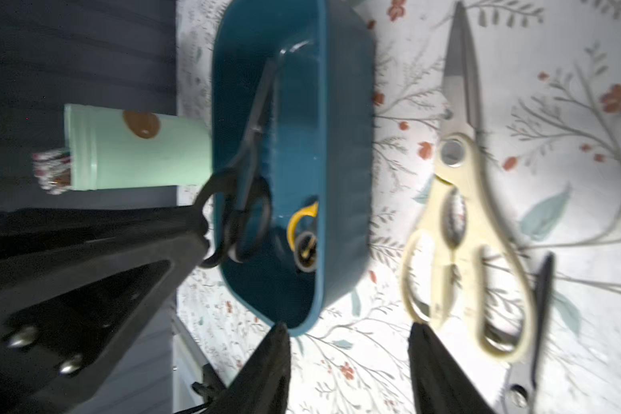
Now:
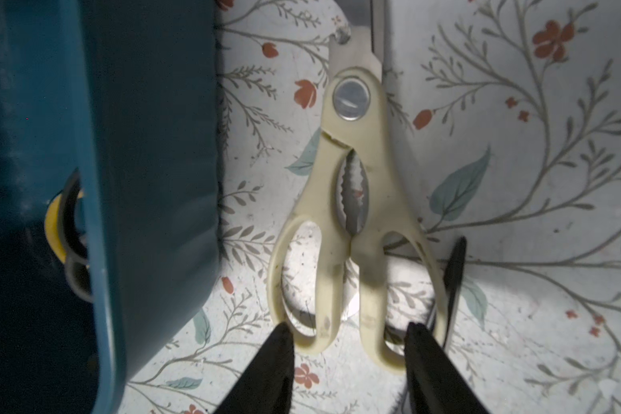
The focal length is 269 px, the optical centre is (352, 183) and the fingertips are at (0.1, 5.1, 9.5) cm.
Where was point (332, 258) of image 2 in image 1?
[441, 263]
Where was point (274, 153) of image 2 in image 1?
[405, 189]
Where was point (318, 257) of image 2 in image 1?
[432, 262]
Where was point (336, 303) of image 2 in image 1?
[444, 297]
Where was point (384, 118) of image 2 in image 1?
[477, 164]
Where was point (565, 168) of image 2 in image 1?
out of view
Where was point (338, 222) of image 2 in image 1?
[445, 236]
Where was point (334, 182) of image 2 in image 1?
[443, 208]
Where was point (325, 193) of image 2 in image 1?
[436, 215]
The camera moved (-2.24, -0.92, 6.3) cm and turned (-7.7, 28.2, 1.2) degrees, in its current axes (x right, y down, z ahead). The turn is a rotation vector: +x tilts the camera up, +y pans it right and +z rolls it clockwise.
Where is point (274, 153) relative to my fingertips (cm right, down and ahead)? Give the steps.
Match in image 1: (405, 189)
Lens distortion: small
With the camera's turn undone = (405, 189) rotated by (7.7, -28.2, -1.2) degrees = (269, 152)
Shift in x = 269 - 274 = -5 px, too small to triangulate
Depth by eye ≈ 12.8 cm
Right of the camera = (x - centre x) × depth / focal length = (274 - 352) × 12.8 / 269 = -3.7 cm
Down from the camera = (y - centre y) × depth / focal length = (153 - 183) × 12.8 / 269 = -1.4 cm
Offset = (right, down, depth) - fingertips = (-3.7, -1.4, 12.8) - (0.1, 5.1, 9.5) = (-3.8, -6.5, 3.3) cm
Between the fingers? no
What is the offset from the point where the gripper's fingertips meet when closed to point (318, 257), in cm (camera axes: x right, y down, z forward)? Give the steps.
Match in image 1: (432, 262)
Lens distortion: small, but non-square pixels can throw off triangulation
Depth by eye ≈ 12.4 cm
Right of the camera ≈ -1.6 cm
Down from the camera ≈ 3.2 cm
Offset = (right, down, depth) - fingertips = (-1.6, 3.2, 12.4) - (0.1, 5.1, 9.5) = (-1.7, -1.9, 2.9) cm
Between the fingers? no
